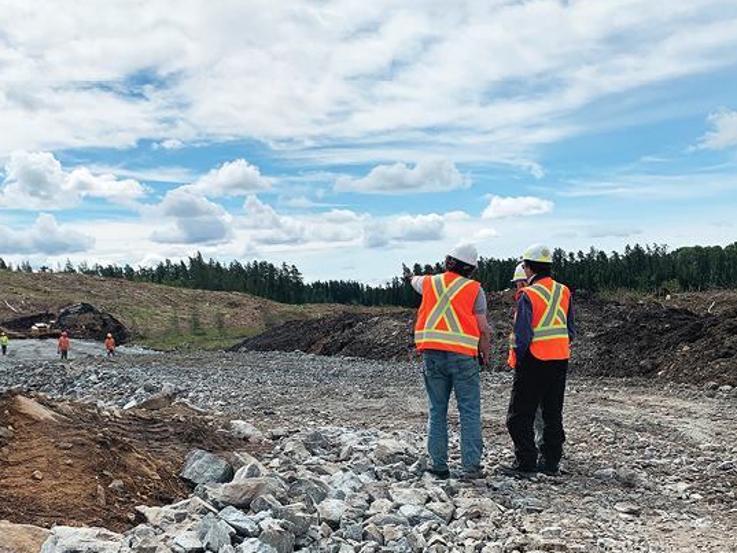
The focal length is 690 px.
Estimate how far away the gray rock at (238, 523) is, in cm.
550.8
